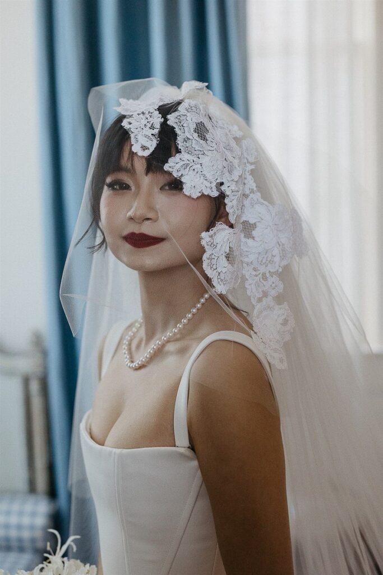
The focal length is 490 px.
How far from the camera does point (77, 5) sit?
1727 millimetres

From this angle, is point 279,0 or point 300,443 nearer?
point 300,443

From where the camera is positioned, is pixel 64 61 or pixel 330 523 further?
pixel 64 61

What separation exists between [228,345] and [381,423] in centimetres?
36

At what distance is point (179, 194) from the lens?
794mm

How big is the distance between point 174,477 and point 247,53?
62.1 inches

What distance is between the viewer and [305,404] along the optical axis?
0.87 m

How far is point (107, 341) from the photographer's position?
1.12 m

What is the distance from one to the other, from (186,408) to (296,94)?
5.08 feet

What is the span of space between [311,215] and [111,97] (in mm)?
1126

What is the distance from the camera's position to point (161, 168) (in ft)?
2.61

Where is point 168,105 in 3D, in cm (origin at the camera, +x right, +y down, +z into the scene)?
(-4, -32, 85)

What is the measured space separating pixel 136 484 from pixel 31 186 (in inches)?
52.9

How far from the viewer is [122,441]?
0.86 metres

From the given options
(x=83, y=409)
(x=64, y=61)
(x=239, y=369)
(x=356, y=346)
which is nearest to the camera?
(x=239, y=369)

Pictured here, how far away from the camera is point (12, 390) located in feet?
5.90

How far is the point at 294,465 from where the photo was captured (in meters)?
0.87

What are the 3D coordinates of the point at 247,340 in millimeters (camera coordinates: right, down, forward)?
(92, 87, 809)

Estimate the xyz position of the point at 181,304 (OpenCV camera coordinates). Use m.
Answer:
(-0.02, 0.03, 0.89)

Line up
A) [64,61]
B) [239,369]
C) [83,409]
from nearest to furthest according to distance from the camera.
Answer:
[239,369], [83,409], [64,61]

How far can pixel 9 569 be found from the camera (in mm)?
1308

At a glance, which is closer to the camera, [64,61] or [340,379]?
[340,379]

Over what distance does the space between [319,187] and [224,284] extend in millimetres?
1216
